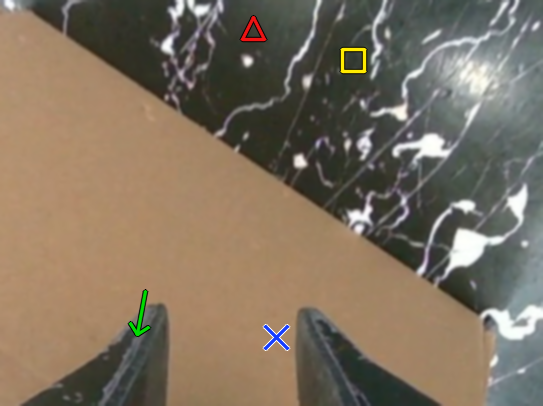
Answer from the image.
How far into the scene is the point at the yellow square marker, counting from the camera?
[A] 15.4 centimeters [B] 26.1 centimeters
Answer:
B
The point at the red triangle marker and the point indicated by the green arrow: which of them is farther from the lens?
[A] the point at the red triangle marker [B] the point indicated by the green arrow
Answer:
A
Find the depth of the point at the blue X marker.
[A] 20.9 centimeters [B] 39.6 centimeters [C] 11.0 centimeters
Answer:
A
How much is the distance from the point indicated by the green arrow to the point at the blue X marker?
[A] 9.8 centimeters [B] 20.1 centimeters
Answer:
A
